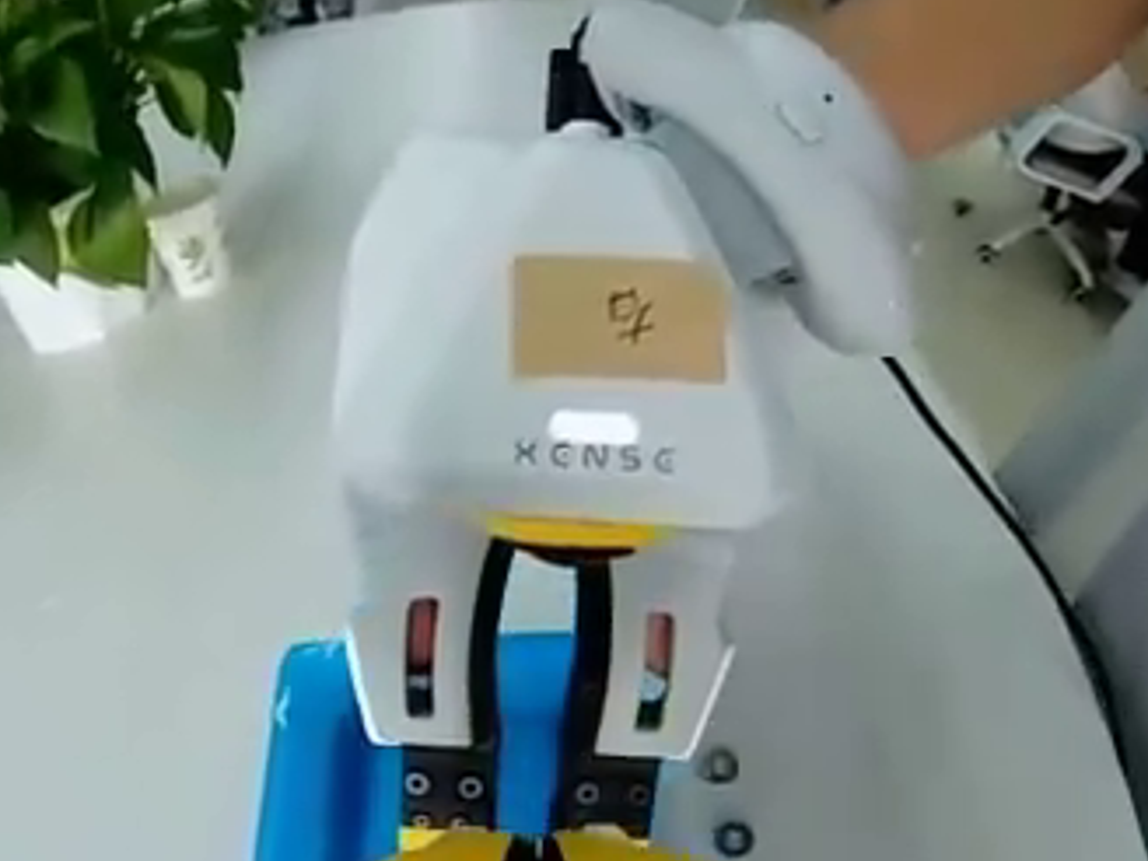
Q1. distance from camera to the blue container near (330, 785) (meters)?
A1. Roughly 0.270m

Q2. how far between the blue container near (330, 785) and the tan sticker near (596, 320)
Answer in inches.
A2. Roughly 9.6in

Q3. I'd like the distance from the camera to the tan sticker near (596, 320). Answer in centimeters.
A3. Roughly 8.4cm

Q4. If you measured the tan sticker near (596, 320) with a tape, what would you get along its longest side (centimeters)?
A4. Roughly 2.5cm

